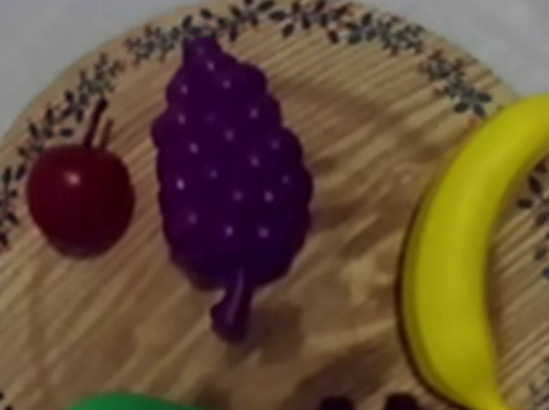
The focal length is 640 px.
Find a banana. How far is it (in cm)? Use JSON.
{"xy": [449, 341], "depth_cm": 26.8}
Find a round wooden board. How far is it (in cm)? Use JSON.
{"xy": [68, 328], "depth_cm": 30.0}
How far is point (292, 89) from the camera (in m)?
0.32
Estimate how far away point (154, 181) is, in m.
0.31
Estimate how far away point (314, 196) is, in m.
0.31
